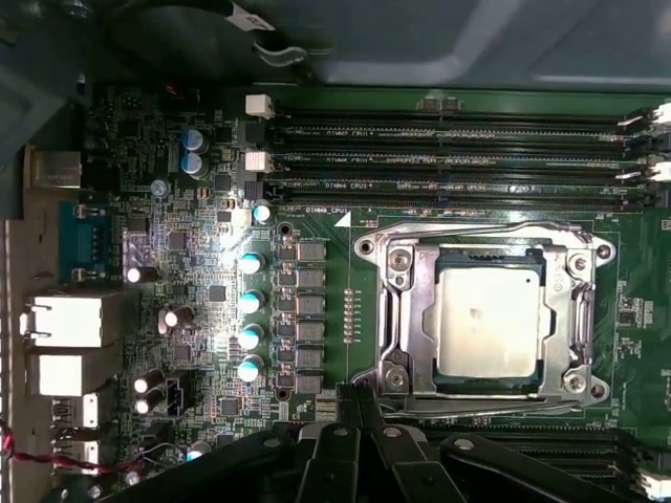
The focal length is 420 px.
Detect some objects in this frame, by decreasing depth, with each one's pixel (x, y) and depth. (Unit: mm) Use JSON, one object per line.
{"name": "green motherboard", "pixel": [263, 302], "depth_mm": 165}
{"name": "black RAM slot", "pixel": [338, 160], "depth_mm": 162}
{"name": "black RAM slot", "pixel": [360, 199], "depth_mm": 162}
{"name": "black RAM slot", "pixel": [419, 146], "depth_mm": 160}
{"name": "black RAM slot", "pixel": [329, 150], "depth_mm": 160}
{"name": "black RAM slot", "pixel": [442, 173], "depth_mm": 160}
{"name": "black RAM slot", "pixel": [289, 135], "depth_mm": 159}
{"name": "blue serial port", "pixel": [84, 230], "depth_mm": 159}
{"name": "blue silver capacitor", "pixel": [251, 367], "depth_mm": 158}
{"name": "metal CPU socket bracket", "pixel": [473, 319], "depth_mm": 157}
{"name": "blue silver capacitor", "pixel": [251, 302], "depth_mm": 157}
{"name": "blue silver capacitor", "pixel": [250, 263], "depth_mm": 157}
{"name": "blue silver capacitor", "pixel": [192, 165], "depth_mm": 156}
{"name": "blue silver capacitor", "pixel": [193, 140], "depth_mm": 155}

